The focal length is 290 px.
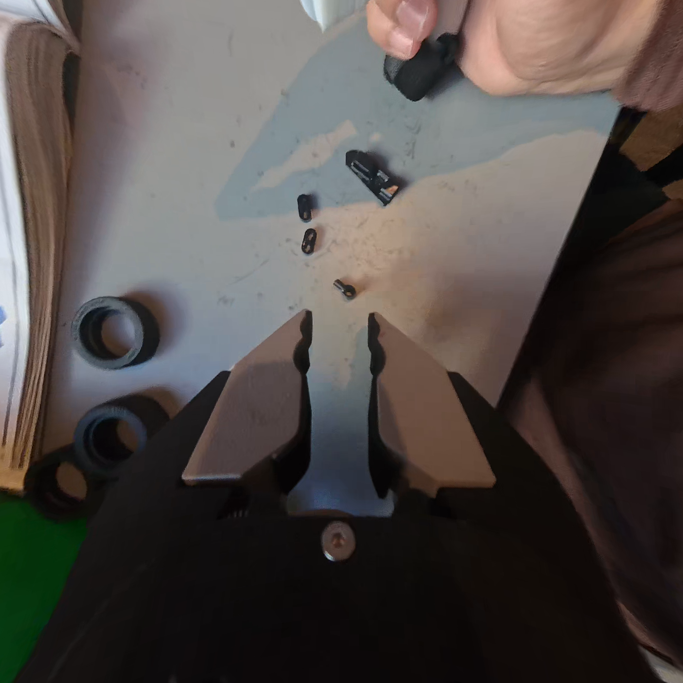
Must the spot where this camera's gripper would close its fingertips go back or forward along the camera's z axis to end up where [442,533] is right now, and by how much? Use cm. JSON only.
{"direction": "back", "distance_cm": 10.1}

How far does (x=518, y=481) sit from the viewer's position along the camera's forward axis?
0.06m

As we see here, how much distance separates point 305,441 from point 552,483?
0.188 ft

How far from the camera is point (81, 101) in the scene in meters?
0.17

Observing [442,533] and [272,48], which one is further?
[272,48]

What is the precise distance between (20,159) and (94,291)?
0.229ft

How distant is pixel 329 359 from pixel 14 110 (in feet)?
0.66

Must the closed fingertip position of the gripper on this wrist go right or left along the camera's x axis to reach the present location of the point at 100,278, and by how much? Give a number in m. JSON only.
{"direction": "left", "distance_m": 0.147}

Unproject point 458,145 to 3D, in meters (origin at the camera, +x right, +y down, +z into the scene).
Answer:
(0.071, -0.119, 0.174)

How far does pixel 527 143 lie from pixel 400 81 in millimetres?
86

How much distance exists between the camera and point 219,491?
61 millimetres

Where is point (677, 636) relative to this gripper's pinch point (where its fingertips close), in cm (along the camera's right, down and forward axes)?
(20.7, 19.7, 2.4)

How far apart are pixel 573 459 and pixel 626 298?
0.385ft

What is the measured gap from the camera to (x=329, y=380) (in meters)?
0.18

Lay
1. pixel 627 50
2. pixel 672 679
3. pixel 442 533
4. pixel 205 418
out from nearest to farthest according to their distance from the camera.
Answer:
pixel 442 533, pixel 205 418, pixel 627 50, pixel 672 679

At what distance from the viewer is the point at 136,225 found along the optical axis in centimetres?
17.5

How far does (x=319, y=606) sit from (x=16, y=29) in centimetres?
25.8

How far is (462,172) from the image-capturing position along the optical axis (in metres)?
0.18

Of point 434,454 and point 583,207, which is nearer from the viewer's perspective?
point 434,454

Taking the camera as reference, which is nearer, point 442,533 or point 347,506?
point 442,533

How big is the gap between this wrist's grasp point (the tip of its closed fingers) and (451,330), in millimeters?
76

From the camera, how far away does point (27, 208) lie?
0.501 feet

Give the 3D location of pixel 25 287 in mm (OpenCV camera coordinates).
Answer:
(-175, -30, 159)

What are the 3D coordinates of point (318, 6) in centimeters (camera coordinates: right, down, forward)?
(-0.7, -10.9, 9.3)

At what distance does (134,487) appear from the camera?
2.43 inches

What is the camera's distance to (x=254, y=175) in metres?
0.17

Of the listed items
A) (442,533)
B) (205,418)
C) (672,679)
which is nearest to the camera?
(442,533)
